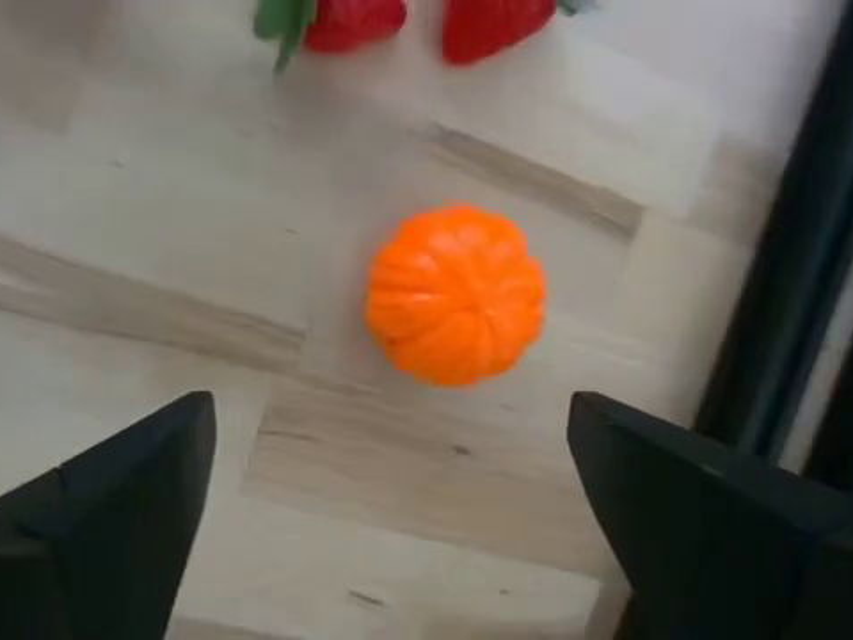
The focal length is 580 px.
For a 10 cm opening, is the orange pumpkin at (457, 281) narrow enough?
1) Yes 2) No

1)

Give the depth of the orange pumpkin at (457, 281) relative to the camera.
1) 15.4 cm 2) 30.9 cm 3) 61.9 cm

1)

